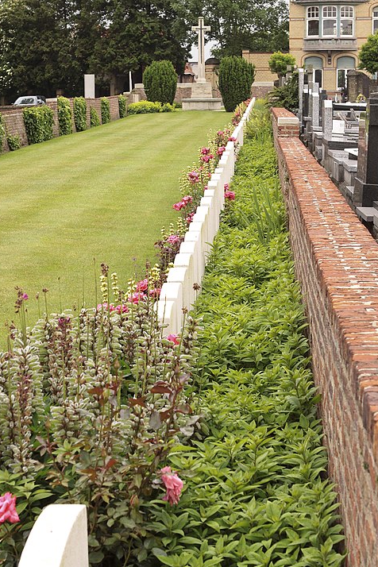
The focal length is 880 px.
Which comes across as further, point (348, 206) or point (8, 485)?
point (348, 206)

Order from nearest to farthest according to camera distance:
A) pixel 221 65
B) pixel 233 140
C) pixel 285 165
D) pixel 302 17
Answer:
pixel 285 165 → pixel 233 140 → pixel 221 65 → pixel 302 17

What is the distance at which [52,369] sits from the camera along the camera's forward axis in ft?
14.1

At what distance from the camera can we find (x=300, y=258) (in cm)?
645

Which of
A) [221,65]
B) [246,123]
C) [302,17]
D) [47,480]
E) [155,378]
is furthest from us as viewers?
[302,17]

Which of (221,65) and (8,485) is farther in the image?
(221,65)

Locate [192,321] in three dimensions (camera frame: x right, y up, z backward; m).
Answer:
(0.02, -0.20, -4.55)

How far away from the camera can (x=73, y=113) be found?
3017 centimetres

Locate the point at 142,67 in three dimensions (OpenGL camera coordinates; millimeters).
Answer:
(-2961, 13733, -55897)

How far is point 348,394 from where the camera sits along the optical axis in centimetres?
294

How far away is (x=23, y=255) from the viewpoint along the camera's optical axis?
1023 centimetres

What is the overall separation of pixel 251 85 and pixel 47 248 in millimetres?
31654

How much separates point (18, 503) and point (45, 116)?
24.4 meters

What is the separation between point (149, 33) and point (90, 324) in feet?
171

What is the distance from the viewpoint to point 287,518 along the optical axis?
3371 millimetres

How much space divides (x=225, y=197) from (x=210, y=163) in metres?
2.25

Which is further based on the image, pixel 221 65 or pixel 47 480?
pixel 221 65

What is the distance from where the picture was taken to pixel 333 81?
54.6m

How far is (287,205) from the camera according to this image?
9.42 metres

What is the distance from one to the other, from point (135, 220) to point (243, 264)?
5159 mm

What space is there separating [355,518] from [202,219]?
5066 millimetres

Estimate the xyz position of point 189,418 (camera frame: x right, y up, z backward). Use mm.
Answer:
(2, -626, -4064)

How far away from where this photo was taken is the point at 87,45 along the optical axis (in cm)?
5467
